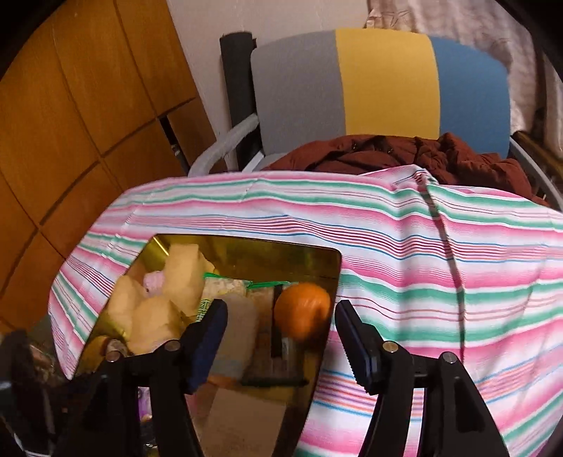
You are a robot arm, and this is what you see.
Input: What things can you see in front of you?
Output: Brown bin, round orange item, packets, pale lumpy items, striped cloth, brown cloth, grey, yellow and blue backrest, wooden panels, curtain
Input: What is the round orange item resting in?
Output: A brown bin
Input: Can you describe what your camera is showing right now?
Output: My black gripper fingers are in front of a brown bin of mixed items, including a round orange one, which sits on a striped cloth, with a grey, yellow and blue backrest and a brown cloth behind.
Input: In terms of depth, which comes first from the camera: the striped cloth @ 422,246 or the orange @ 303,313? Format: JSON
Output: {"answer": "orange"}
